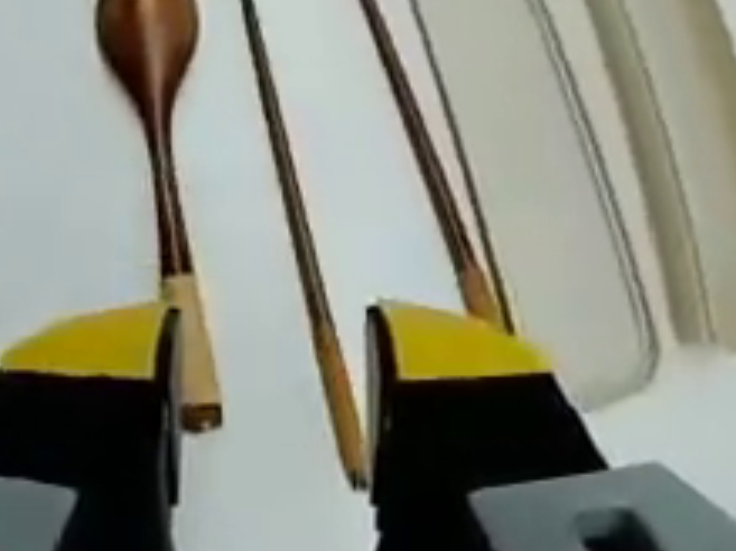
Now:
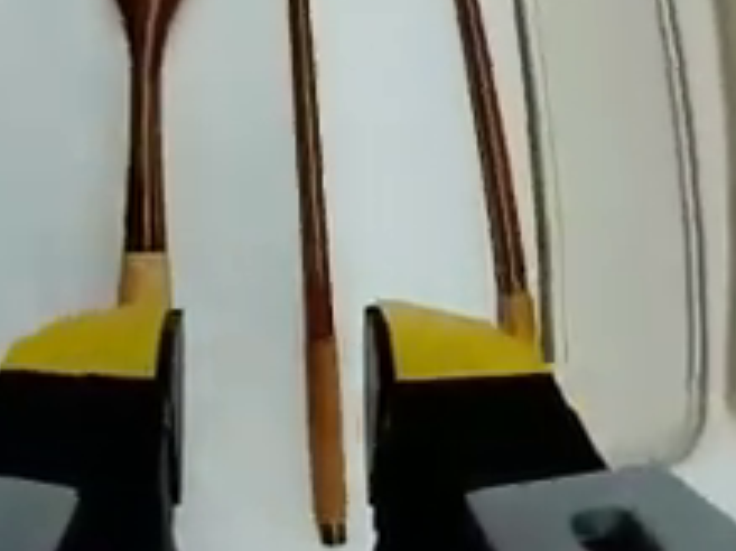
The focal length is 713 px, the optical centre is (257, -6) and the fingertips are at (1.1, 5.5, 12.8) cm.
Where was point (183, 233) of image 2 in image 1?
[205, 263]
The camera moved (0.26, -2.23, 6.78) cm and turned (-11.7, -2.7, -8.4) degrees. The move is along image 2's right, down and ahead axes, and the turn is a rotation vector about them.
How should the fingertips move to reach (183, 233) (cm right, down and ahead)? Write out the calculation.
In image 1: (205, 263)
Lens distortion: small
With the camera's turn undone = (205, 263) rotated by (11.7, 2.7, 8.4) degrees = (214, 99)
Disparity in y = 99 − 233 = -134 px
Pixels from centre = 99 − (-6) = 105 px
Depth = (focal length × move down − pixels from centre × move ahead) ÷ disparity = (713 × (-2.23) − 105 × 6.78) ÷ (-134) = (-1589.99 − 711.9) ÷ (-134) = -2301.89 ÷ (-134) = 17.2 cm
Right of the camera ≈ -1.9 cm
Down from the camera ≈ 6.0 cm
From the fingertips = (right, down, depth) − fingertips = (-1.9, 6.0, 17.2) − (1.1, 5.5, 12.8) = (-3.0, 0.5, 4.4) cm
Is that point where the fingertips would close? no
